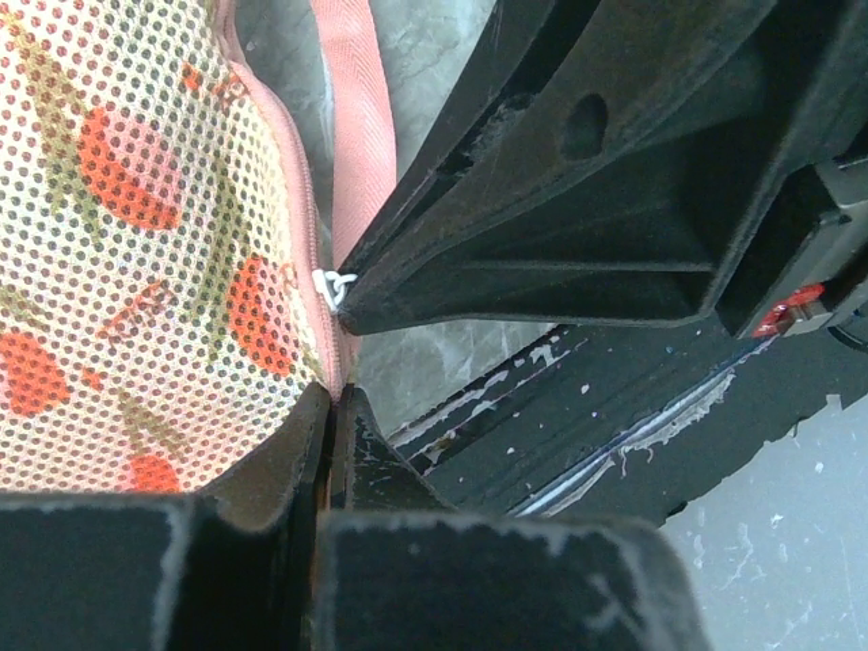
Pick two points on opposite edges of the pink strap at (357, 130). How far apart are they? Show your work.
Real span ~ 2.0 cm
Opposite edges: (334, 132), (393, 127)
Apparent span = sqrt((393 - 334)**2 + (132 - 127)**2) = 59 px
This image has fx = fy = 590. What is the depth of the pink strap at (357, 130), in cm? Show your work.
Depth = focal length * real span / apparent span = 590 * 2.0 / 59 = 20.0 cm
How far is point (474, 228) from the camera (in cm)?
10.3
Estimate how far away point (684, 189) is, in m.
0.104
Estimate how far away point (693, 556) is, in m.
0.283
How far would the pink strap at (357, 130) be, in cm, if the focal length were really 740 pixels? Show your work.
Depth = focal length * real span / apparent span = 740 * 2.0 / 59 = 25.1 cm
